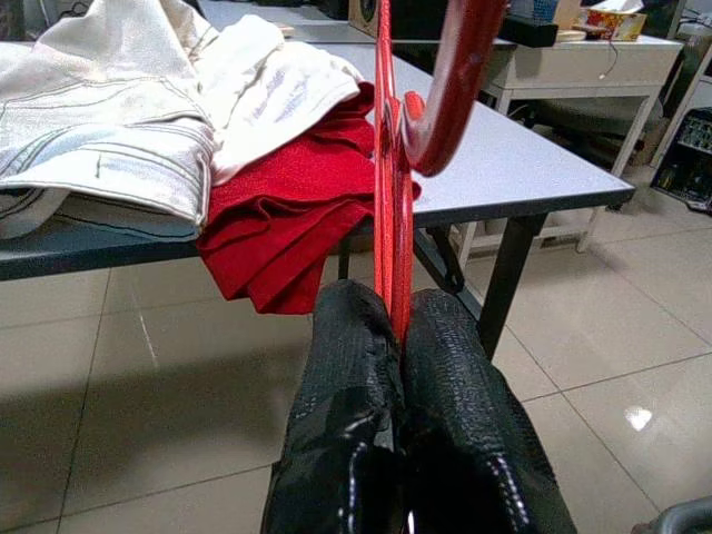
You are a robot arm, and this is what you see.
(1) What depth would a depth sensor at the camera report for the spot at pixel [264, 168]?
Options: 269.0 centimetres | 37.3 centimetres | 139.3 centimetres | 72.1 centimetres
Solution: 37.3 centimetres
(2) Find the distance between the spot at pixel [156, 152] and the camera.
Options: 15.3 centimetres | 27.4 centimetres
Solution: 27.4 centimetres
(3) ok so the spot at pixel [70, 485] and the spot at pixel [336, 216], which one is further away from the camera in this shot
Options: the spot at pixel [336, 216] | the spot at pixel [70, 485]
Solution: the spot at pixel [70, 485]
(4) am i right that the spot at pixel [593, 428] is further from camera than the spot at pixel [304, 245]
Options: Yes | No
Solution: Yes
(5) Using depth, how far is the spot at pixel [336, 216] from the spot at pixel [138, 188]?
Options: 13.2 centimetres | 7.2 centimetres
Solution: 13.2 centimetres
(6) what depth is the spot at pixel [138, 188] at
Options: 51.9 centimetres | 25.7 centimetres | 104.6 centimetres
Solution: 25.7 centimetres
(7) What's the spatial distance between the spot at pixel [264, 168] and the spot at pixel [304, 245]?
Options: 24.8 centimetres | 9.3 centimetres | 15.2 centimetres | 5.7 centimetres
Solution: 9.3 centimetres
